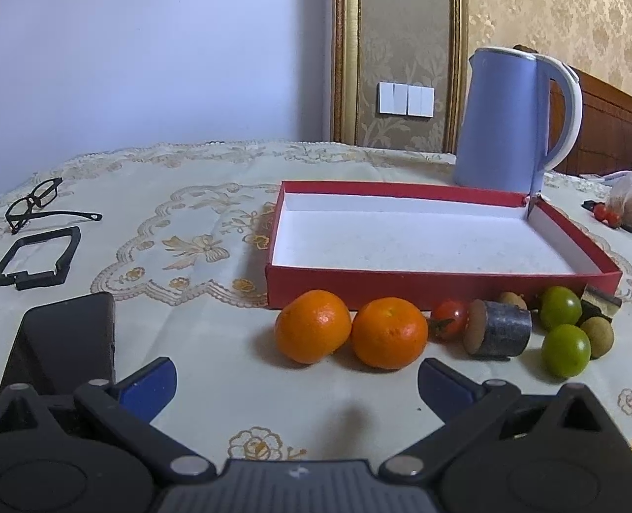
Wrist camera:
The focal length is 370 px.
Give me the range from the camera to the point at (133, 42). (in meters)
About 0.828 metres.
Is the point at (597, 194) nearer to the camera than the point at (99, 242), or the other way round?
the point at (99, 242)
Is distance camera to the point at (164, 186) smaller than 0.7 metres? (Y/N)
Y
In this picture, how far from the camera is the point at (280, 320) in meters?
Somewhere near 0.197 metres.
Could you figure out which of the point at (460, 277) and the point at (58, 99) is farther away?
The point at (58, 99) is the more distant one.
